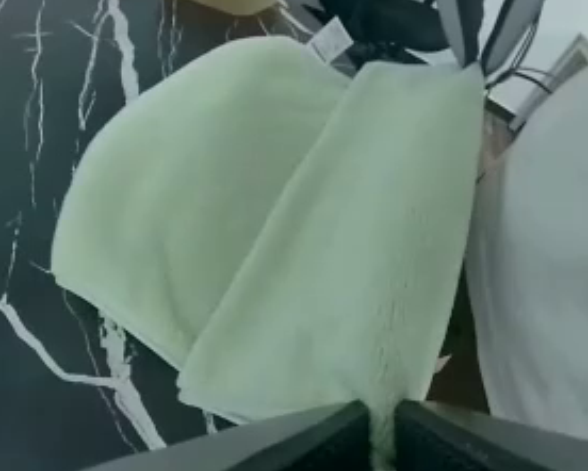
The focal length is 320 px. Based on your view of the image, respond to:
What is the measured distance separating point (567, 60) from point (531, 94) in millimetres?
338

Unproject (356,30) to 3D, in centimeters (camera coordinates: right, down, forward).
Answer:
(22.4, -85.2, 119.5)

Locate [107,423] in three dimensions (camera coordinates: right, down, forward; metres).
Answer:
(-0.107, 0.100, 0.158)

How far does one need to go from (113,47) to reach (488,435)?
0.424m

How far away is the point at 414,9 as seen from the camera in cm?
116.2

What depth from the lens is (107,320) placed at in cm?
18.6

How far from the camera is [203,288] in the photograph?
0.198 meters

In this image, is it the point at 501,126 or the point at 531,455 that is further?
the point at 501,126

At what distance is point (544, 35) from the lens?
49.63 inches

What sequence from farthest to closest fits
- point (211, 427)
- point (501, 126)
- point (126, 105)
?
point (501, 126) → point (126, 105) → point (211, 427)

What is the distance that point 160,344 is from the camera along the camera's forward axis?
7.09 inches

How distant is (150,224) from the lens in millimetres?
211

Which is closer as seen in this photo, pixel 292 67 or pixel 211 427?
pixel 211 427

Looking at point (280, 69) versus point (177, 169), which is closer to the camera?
point (177, 169)

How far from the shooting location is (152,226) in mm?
211

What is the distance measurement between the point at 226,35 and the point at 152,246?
0.908 feet

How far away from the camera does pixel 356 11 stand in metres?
1.113

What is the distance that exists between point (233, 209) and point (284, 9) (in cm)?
34.8

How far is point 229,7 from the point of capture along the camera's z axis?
0.370 metres

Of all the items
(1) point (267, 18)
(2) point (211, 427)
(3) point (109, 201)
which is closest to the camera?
(2) point (211, 427)

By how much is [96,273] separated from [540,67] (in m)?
2.170

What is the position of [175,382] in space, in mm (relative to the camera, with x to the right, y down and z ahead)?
(-70, 82, 175)

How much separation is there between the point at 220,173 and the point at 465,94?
0.636ft
